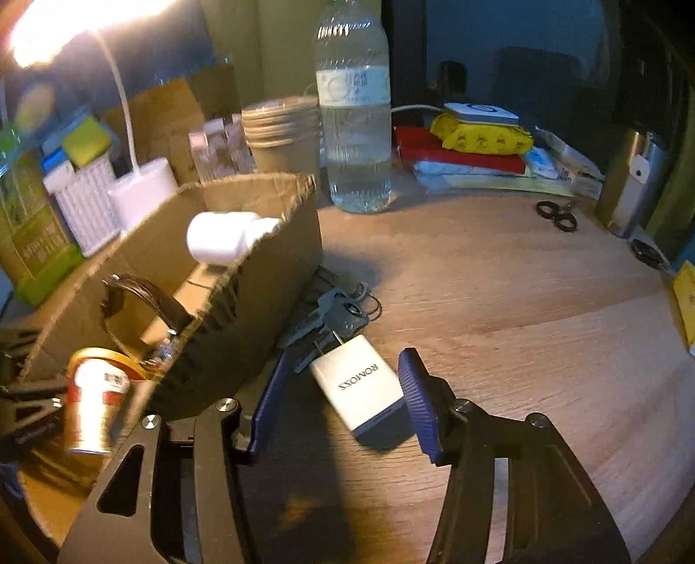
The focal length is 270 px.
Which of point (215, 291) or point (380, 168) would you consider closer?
point (215, 291)

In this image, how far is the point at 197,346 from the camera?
3.41 inches

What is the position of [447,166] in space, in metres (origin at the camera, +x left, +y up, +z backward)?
(-0.133, 0.149, -0.300)

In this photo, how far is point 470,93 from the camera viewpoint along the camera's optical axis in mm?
380

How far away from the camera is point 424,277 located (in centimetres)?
19.3

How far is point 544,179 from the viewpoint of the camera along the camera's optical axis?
0.29 m

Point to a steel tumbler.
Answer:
[630, 187]

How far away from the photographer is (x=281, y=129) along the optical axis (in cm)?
19.1

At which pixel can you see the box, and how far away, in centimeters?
[261,269], 12.3 centimeters

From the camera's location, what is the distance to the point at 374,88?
0.552ft

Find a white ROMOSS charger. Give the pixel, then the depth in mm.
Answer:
(361, 386), 115 mm

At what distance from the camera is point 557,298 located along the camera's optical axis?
0.17 m

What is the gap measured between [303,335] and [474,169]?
0.983ft

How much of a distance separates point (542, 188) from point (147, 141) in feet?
1.77

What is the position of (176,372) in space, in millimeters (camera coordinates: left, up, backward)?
(58, -31, -77)

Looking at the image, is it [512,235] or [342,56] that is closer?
[342,56]

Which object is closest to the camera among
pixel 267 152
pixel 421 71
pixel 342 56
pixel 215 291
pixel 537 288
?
pixel 215 291

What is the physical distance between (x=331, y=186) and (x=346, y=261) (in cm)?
9.2

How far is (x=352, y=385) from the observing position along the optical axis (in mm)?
116

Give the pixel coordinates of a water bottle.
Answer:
(354, 126)

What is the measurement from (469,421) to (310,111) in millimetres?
236
